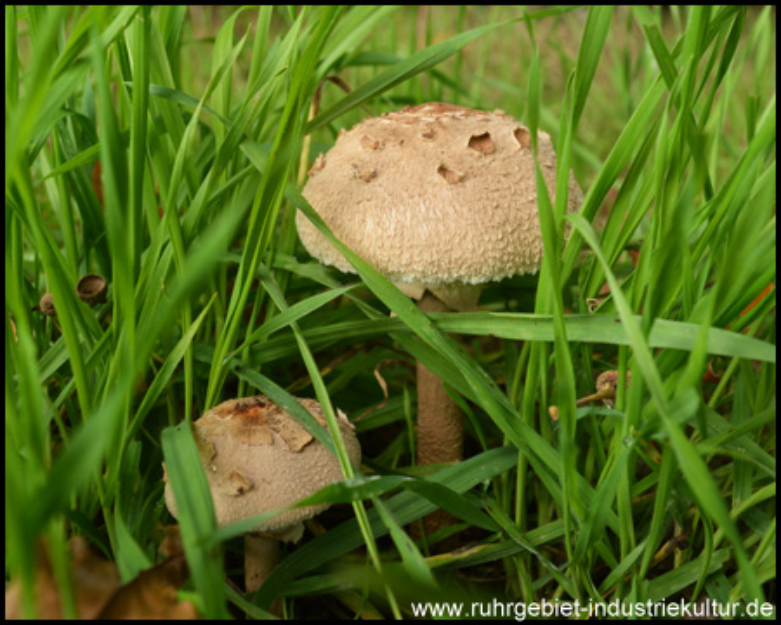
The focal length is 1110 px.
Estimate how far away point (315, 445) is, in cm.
33.2
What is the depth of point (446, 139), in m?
0.359
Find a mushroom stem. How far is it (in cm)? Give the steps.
Location: (436, 408)
Endpoints: (427, 292), (441, 460)
Apparent span = sqrt((441 - 427)**2 + (460 - 292)**2) = 169 px
True span ~ 6.0 cm
Depth = focal length * true span / apparent span = 1110 * 6.0 / 169 = 39.4 cm
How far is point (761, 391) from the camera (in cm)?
34.7
